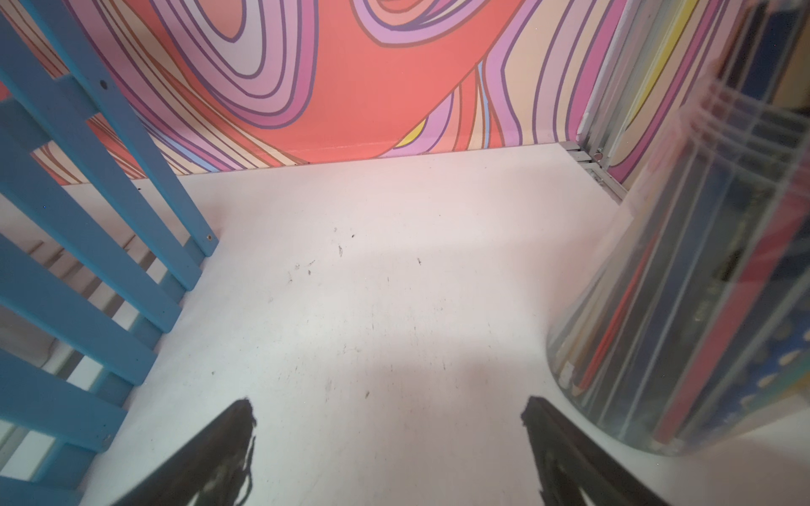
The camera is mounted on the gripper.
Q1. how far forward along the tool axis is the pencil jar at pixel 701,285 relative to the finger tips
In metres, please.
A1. I'd say 0.027 metres.

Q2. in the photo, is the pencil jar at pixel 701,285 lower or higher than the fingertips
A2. In the photo, the pencil jar at pixel 701,285 appears higher than the fingertips.

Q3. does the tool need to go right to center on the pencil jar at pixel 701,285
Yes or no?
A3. Yes.

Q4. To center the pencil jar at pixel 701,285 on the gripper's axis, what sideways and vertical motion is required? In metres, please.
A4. Move 0.113 metres right and 0.031 metres up.

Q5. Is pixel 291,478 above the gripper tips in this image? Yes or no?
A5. No.

